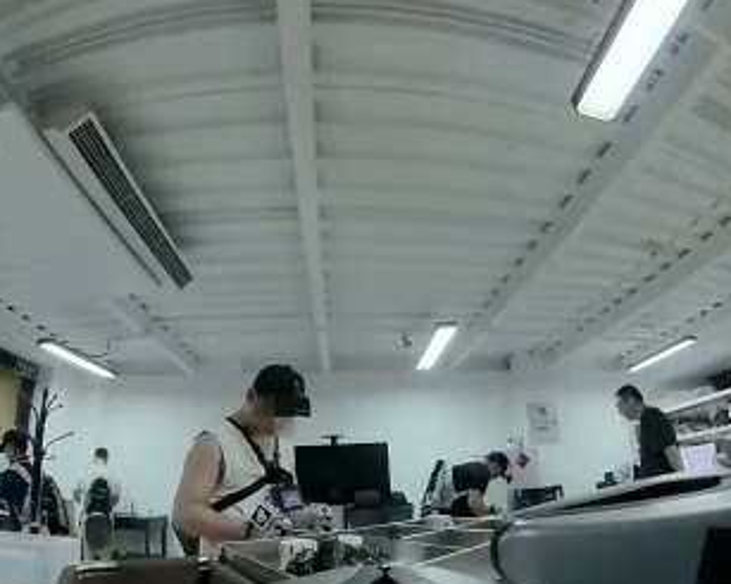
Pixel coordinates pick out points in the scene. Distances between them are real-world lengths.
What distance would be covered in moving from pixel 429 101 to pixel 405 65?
0.247 meters

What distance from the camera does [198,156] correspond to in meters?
2.144

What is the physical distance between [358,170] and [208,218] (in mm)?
1103

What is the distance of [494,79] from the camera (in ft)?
6.127

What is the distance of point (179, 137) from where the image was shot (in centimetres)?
201.8

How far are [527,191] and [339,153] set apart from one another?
1.329 meters

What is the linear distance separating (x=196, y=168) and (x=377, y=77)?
1199 millimetres

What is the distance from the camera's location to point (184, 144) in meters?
2.058

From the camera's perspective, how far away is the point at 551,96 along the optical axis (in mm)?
1916

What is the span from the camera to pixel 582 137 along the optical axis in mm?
2115

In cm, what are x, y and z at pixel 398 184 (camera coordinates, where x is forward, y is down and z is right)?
(243.6, -71.7, 21.5)

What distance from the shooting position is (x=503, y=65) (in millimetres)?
1795

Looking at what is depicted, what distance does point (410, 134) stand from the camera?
2141 mm

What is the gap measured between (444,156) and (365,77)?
692mm

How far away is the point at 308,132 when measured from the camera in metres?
2.008

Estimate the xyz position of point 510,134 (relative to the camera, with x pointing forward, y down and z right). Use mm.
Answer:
(2142, -999, 868)

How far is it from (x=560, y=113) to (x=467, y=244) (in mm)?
1210

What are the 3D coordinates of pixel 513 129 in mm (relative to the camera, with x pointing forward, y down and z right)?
(2114, -1020, 873)
